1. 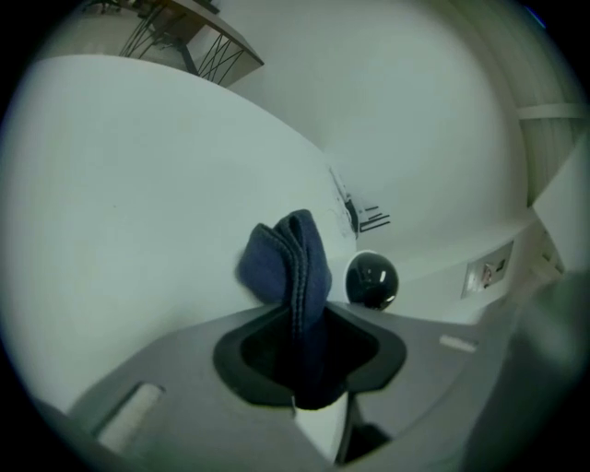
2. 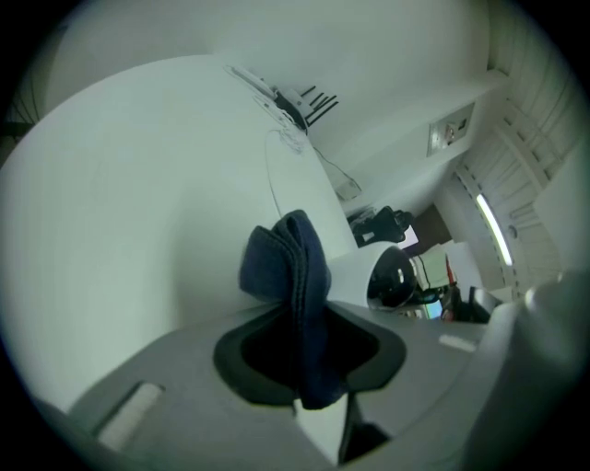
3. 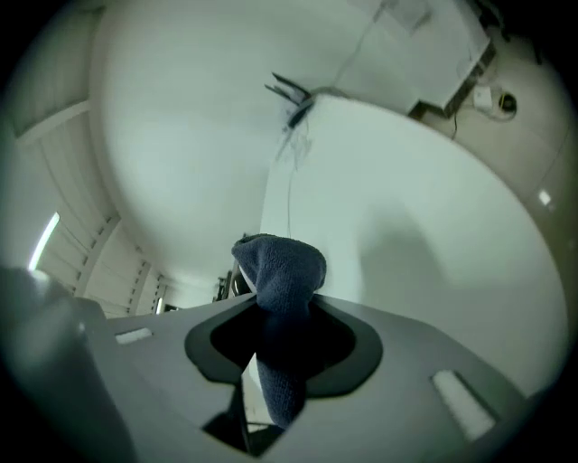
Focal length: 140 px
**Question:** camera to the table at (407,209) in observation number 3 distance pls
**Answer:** roughly 3.5 inches

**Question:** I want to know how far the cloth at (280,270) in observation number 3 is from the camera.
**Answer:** roughly 3.5 inches

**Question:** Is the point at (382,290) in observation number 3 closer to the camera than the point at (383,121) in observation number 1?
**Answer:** yes

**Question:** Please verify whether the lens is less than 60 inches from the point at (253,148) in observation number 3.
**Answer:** yes

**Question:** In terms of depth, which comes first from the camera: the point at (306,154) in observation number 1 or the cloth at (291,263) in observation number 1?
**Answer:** the cloth at (291,263) in observation number 1

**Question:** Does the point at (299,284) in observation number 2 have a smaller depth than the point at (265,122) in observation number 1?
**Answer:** yes

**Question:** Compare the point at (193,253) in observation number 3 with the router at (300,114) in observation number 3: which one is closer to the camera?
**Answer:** the router at (300,114) in observation number 3

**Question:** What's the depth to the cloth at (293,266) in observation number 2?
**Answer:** roughly 4.1 inches

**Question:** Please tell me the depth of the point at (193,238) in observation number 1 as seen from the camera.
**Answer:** roughly 3.2 inches

